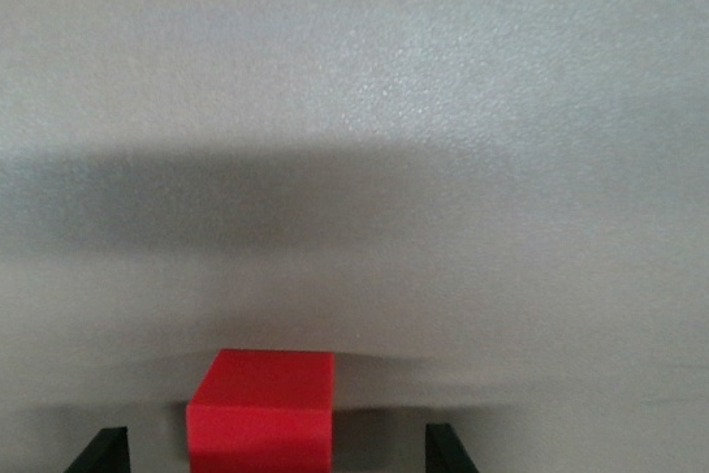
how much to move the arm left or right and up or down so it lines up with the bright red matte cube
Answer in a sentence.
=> The gripper is lined up with the bright red matte cube once it moves 0.1 in to the left and 1.1 in up.
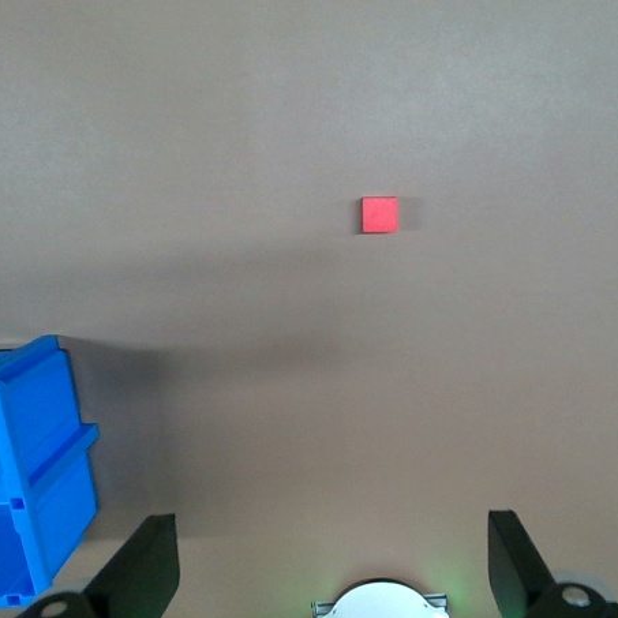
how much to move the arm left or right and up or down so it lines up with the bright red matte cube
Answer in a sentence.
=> The gripper is lined up with the bright red matte cube once it moves 1.0 in to the right and 5.4 in up.
